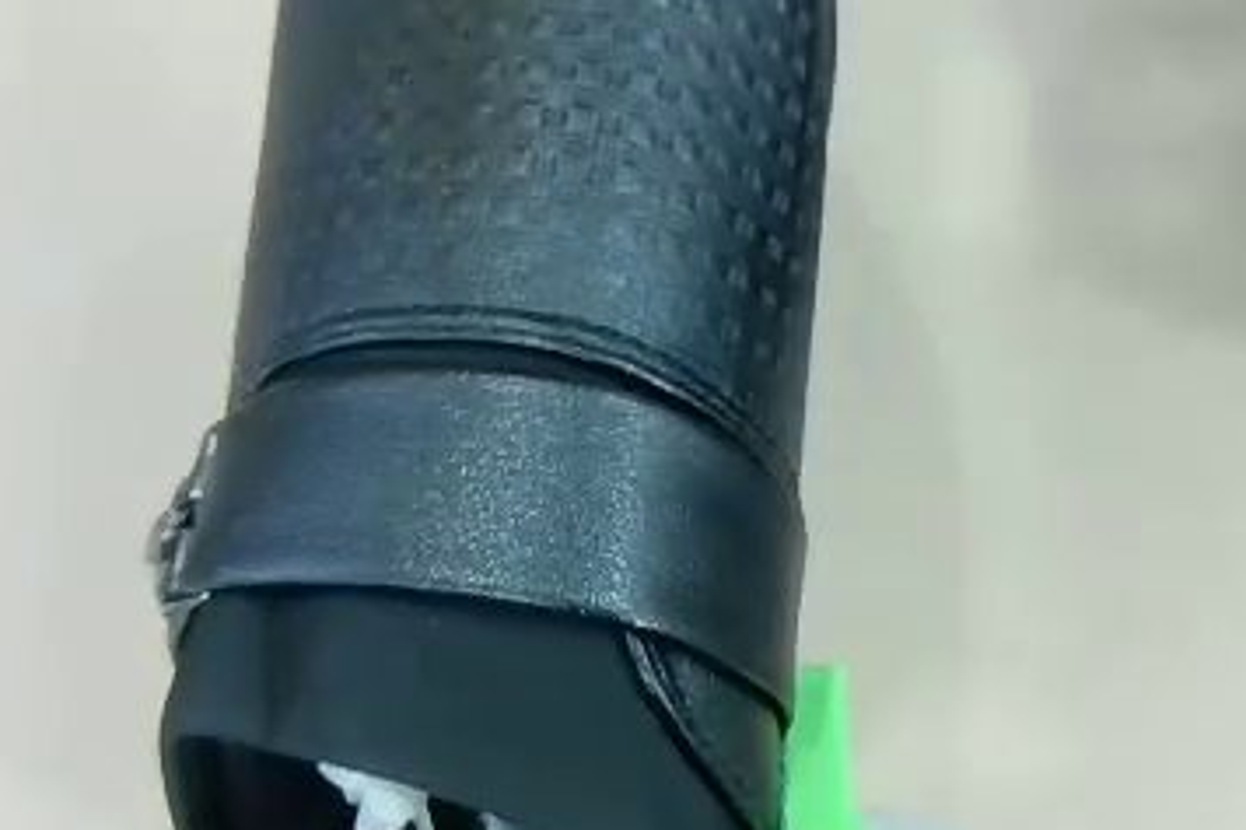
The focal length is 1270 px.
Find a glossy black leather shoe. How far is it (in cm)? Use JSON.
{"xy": [488, 537], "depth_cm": 10.6}
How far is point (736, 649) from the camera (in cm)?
11.3
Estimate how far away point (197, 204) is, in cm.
30.7
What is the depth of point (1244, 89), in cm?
30.0
